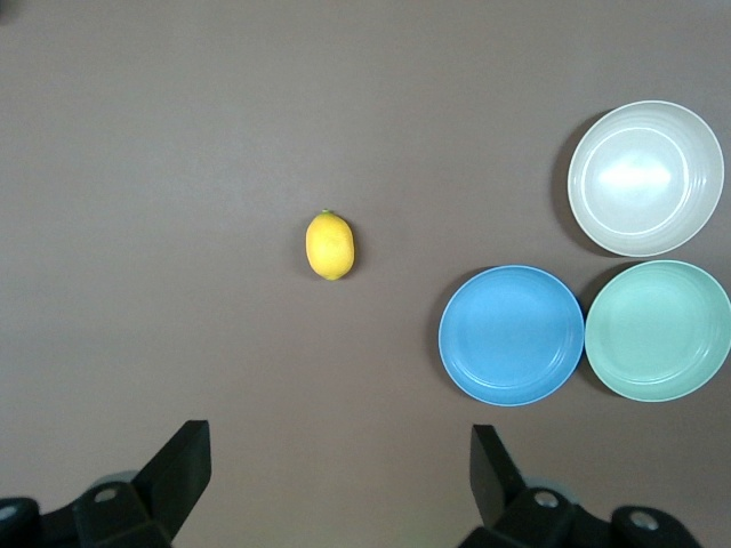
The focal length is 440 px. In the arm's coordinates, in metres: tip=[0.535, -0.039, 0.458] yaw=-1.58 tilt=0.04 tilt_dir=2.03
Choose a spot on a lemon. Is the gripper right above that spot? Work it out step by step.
Lemon: pixel (328, 240)
Going straight down, the gripper lands at: (374, 287)
Gap right in the picture ≈ -0.056 m
Gap up in the picture ≈ 0.069 m
Picture right, in the arm's axes = (cos(yaw), sin(yaw)) = (cos(-1.58), sin(-1.58)) = (-0.009, -1.000)
Picture up, in the arm's axes = (-sin(yaw), cos(yaw)) = (1.000, -0.009)
Move = gap right × picture right + gap up × picture up = -0.056 × (-0.009, -1.000) + 0.069 × (1.000, -0.009) = (0.070, 0.055) m
Target = tip + move = (0.535, -0.039) + (0.070, 0.055) = (0.605, 0.016) m
Length of the move = √(0.070² + 0.055²) = 0.089 m
Lined up (within 0.02 m)? 0.089 ≥ 0.02, so no
